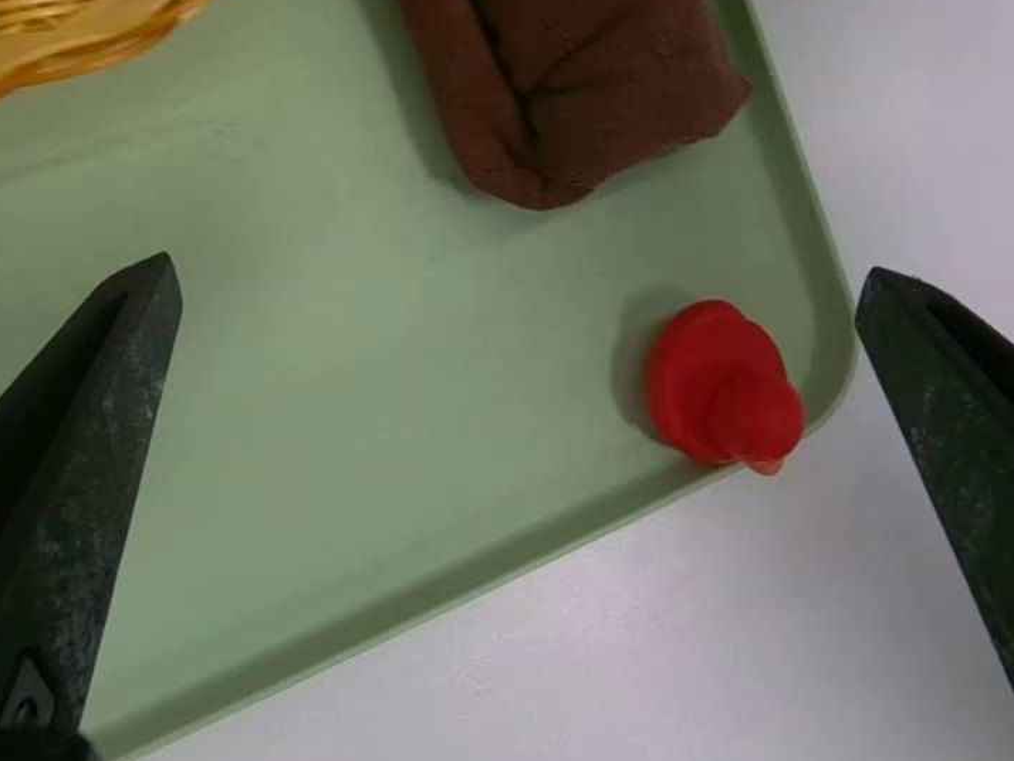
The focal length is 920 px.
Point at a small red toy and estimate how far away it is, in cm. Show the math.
Position in the image: (726, 411)
Endpoints: (657, 342), (796, 445)
Apparent span = sqrt((796 - 657)^2 + (445 - 342)^2) = 173 px
Physical span: about 4.9 cm
Distance = focal length * physical span / apparent span = 920 * 4.9 / 173 = 26.1 cm
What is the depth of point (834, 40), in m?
0.315
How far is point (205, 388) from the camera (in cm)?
25.9
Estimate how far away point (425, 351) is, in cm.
27.5
